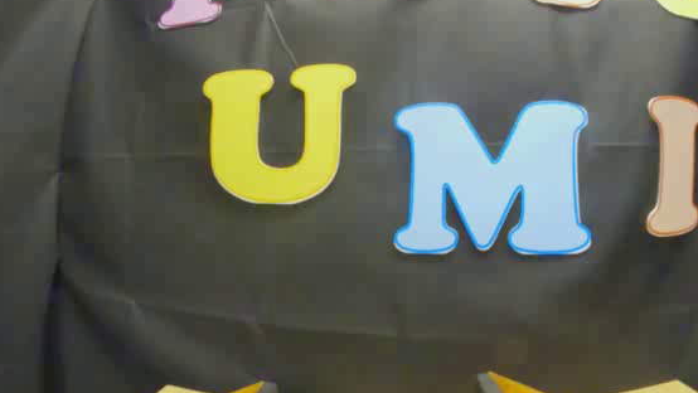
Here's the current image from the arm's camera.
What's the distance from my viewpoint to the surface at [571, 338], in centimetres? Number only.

66.9

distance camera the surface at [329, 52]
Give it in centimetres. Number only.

78.6

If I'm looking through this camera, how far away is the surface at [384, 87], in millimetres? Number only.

769

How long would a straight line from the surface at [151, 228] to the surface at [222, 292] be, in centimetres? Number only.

24.4

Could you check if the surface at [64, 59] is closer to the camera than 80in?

yes

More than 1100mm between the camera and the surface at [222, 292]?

no

